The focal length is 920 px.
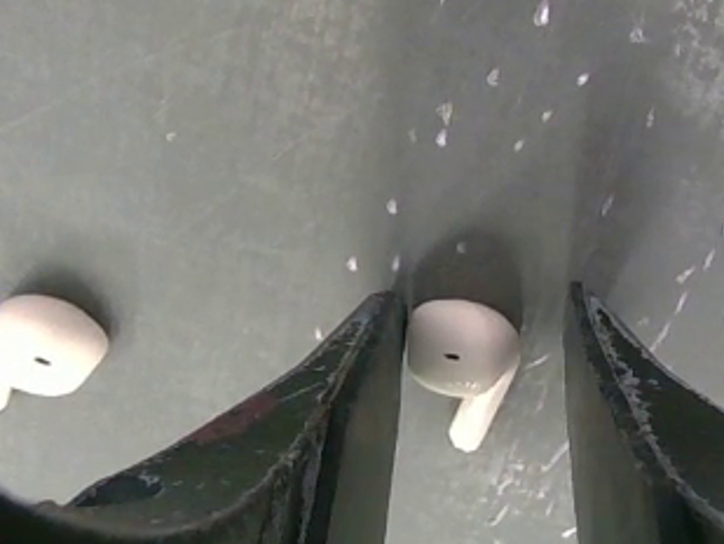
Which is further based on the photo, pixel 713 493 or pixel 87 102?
pixel 87 102

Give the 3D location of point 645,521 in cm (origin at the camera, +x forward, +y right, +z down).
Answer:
(7.1, 2.2, 1.9)

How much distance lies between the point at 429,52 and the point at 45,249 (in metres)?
0.073

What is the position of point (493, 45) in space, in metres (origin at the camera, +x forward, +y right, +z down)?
(0.127, 0.019, -0.032)

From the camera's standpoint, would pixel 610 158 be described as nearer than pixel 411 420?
Yes

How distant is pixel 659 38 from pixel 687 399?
0.174ft

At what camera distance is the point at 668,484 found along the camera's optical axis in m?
0.075

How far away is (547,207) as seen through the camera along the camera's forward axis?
13.9cm

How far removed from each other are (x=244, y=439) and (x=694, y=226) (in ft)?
0.261

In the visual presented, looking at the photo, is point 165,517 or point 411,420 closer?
point 165,517

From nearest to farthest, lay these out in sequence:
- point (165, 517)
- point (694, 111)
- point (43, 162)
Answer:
point (165, 517), point (694, 111), point (43, 162)

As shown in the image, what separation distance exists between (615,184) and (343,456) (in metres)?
0.066

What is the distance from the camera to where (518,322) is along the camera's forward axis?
0.152 metres

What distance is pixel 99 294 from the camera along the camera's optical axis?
163mm

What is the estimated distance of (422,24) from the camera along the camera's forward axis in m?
0.127

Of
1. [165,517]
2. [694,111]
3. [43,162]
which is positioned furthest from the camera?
[43,162]

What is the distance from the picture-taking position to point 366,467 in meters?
0.110

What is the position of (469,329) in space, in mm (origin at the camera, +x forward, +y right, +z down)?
(145, 17, 9)

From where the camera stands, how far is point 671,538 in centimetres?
6.4

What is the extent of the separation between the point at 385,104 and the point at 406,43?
0.033 feet

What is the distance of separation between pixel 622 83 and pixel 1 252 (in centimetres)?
10.4

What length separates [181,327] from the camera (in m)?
0.164

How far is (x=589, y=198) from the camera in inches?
5.40
